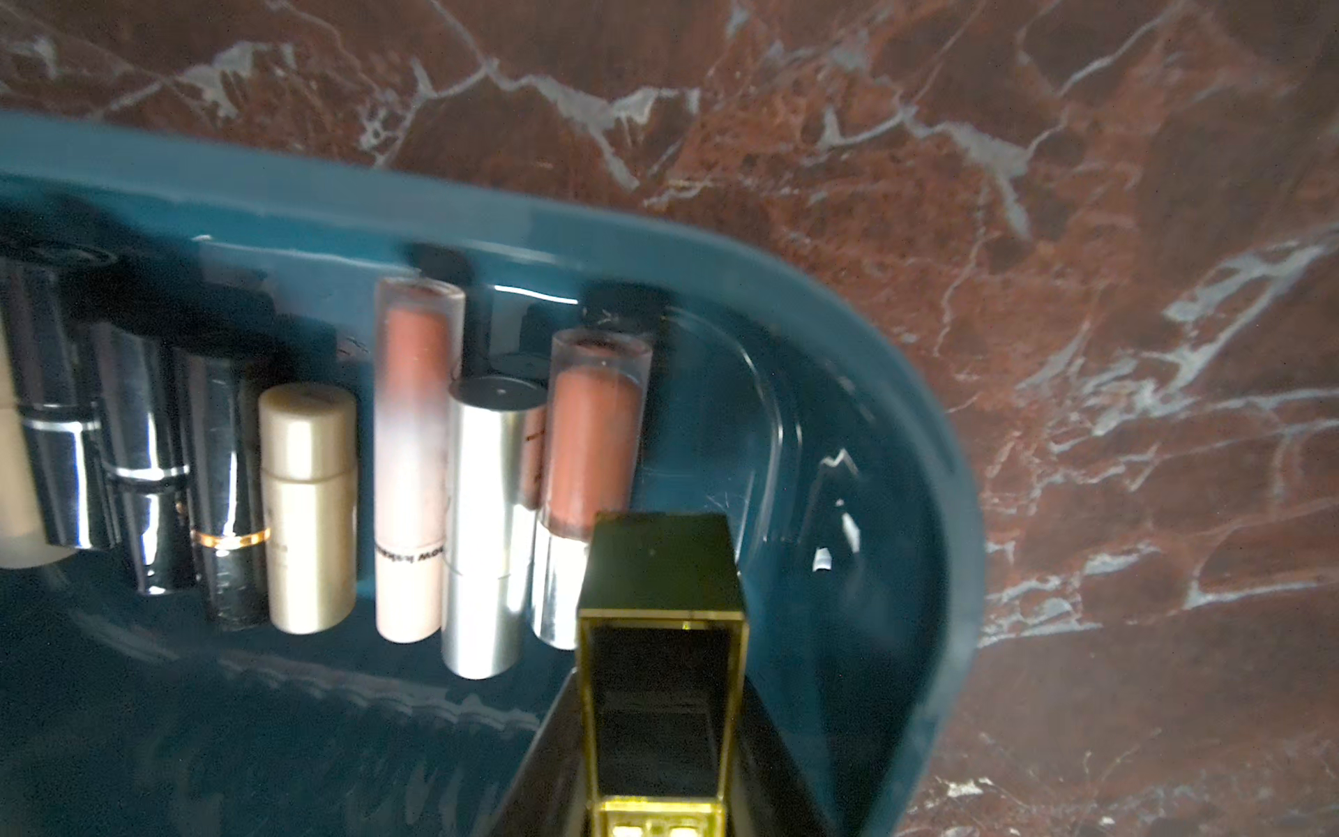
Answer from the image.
Query: What's the end-to-end length of the lipstick @ x=420, y=306?
(A) 5.8 centimeters (B) 9.3 centimeters
Result: B
Query: I need the width of the lipstick @ x=420, y=306. In centimeters, please.
Result: 1.8 centimeters
Query: Checking: how far is the dark teal storage box @ x=169, y=727 from the lipstick @ x=420, y=306?
(A) 61.8 centimeters (B) 39.0 centimeters (C) 15.5 centimeters (D) 24.6 centimeters
Result: C
Query: The marble or the dark teal storage box: which one is farther away from the camera?
(A) the marble (B) the dark teal storage box
Result: B
